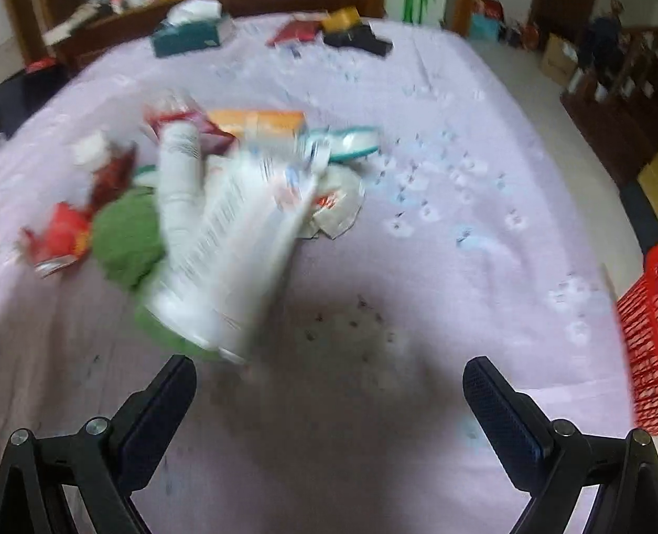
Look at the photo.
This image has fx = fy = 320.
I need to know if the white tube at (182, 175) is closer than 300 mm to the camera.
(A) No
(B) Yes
(B) Yes

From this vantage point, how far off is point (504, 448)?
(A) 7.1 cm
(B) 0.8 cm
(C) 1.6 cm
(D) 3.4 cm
(A) 7.1 cm

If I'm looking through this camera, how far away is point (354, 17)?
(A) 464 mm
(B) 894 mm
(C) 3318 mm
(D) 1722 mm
(A) 464 mm

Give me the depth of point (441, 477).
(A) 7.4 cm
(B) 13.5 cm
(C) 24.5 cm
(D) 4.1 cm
(B) 13.5 cm

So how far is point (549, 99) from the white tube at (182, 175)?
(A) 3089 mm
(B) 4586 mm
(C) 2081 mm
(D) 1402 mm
(A) 3089 mm

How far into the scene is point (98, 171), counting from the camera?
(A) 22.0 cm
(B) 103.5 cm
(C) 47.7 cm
(A) 22.0 cm

